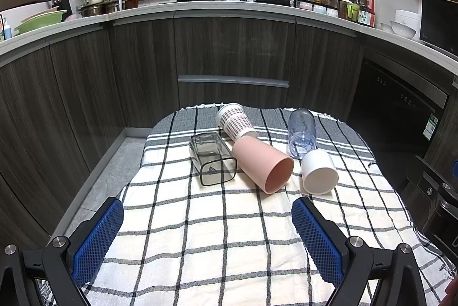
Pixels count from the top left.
How wide is the pink cup seen at x=269, y=167, for grasping purposes (inches)? 2.6 inches.
I want to know how far the pink cup seen at x=269, y=167 is from the camera. Report lengths in inches. 12.1 inches.
Estimate depth: the dotted paper cup seen at x=230, y=117. Report lengths in inches. 17.9 inches.
How far does the camera sit from the checked cloth seen at x=214, y=265 (inches)? 9.3 inches.
